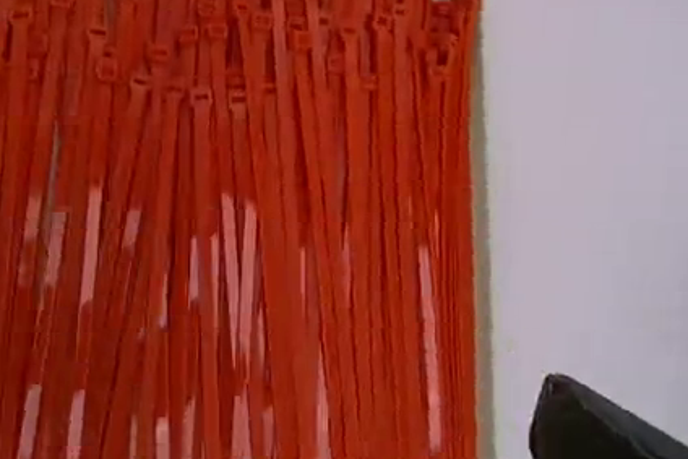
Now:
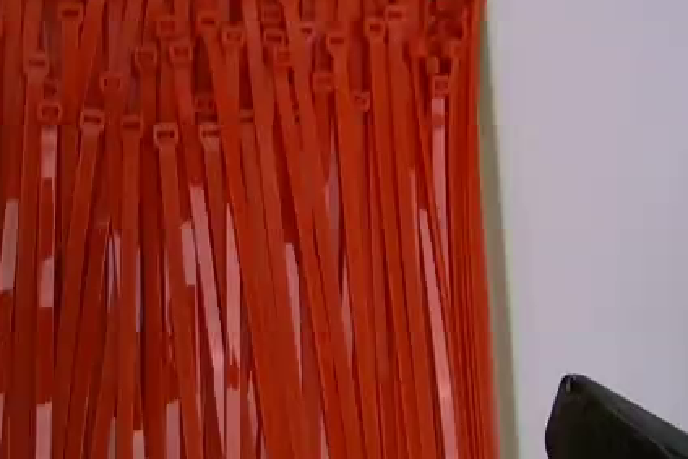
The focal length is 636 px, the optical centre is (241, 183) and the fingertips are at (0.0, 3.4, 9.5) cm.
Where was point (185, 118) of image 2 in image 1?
[217, 85]
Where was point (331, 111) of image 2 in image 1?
[342, 89]
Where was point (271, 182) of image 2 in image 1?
[288, 146]
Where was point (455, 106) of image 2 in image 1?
[449, 92]
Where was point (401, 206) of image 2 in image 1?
[399, 175]
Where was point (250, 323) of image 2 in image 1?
[263, 267]
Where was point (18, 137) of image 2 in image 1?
[79, 91]
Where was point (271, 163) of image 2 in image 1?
[289, 129]
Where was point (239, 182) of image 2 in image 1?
[260, 144]
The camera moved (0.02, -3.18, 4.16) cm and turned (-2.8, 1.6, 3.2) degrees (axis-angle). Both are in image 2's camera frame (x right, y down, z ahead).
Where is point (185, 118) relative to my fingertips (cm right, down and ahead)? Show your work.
Same point in image 1: (217, 85)
Lens distortion: small
Without the rotation = (217, 85) rotated by (2.8, -1.6, -3.2) degrees = (193, 55)
Parallax in y = 55 - 118 = -63 px
Pixels from centre = 55 - 183 = -128 px
Depth = (focal length * move down - pixels from centre * move ahead) / parallax = (636 * (-3.18) - (-128) * 4.16) / (-63) = (-2022.48 - (-532.48)) / (-63) = -1490 / (-63) = 23.7 cm
Right of the camera = (x - centre x) * depth / focal length = (185 - 241) * 23.7 / 636 = -2.1 cm
Down from the camera = (y - centre y) * depth / focal length = (118 - 183) * 23.7 / 636 = -2.4 cm
Offset = (right, down, depth) - fingertips = (-2.1, -2.4, 23.7) - (0.0, 3.4, 9.5) = (-2.1, -5.8, 14.2) cm
Is that point where the fingertips would close? no
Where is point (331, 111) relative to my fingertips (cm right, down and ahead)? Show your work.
Same point in image 1: (342, 89)
Lens distortion: small
Without the rotation = (342, 89) rotated by (2.8, -1.6, -3.2) degrees = (318, 52)
Parallax in y = 52 - 111 = -59 px
Pixels from centre = 52 - 183 = -131 px
Depth = (focal length * move down - pixels from centre * move ahead) / parallax = (636 * (-3.18) - (-131) * 4.16) / (-59) = (-2022.48 - (-544.96)) / (-59) = -1477.52 / (-59) = 25.0 cm
Right of the camera = (x - centre x) * depth / focal length = (331 - 241) * 25.0 / 636 = 3.5 cm
Down from the camera = (y - centre y) * depth / focal length = (111 - 183) * 25.0 / 636 = -2.8 cm
Offset = (right, down, depth) - fingertips = (3.5, -2.8, 25.0) - (0.0, 3.4, 9.5) = (3.5, -6.2, 15.5) cm
Is that point where the fingertips would close? no
